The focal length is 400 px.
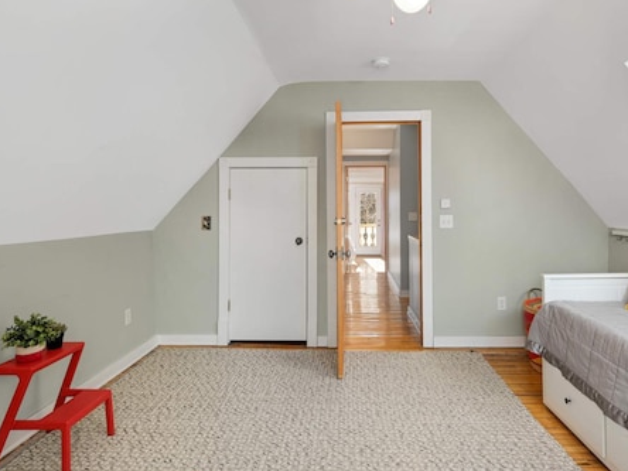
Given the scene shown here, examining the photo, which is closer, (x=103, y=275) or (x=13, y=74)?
(x=13, y=74)

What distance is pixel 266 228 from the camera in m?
3.70

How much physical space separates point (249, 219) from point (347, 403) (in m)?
1.83

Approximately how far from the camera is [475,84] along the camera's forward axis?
3387 mm

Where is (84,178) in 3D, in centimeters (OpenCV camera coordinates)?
(-126, -32, 230)

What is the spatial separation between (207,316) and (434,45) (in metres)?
2.93

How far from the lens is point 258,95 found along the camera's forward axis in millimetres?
3379

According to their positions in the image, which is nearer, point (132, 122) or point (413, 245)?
point (132, 122)

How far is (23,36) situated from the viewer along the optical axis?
140 centimetres

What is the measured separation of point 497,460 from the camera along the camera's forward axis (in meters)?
1.95

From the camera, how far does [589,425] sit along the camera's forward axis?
6.45 feet

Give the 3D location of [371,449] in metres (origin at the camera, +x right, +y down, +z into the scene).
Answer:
(0.30, 1.08, 2.09)

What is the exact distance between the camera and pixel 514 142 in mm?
3376

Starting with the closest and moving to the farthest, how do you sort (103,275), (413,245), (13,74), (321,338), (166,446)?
(13,74) → (166,446) → (103,275) → (321,338) → (413,245)

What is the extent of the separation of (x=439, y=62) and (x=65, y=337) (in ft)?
10.6

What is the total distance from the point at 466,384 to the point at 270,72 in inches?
111

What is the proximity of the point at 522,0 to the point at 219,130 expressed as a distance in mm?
2308

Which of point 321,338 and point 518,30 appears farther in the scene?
point 321,338

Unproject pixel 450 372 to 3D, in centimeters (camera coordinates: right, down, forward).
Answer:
(103, 102, 299)

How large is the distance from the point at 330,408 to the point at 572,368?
4.57 ft

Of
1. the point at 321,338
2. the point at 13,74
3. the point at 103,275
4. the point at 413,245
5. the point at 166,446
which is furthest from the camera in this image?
the point at 413,245

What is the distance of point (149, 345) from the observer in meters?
3.62

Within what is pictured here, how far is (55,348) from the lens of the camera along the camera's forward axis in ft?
7.16
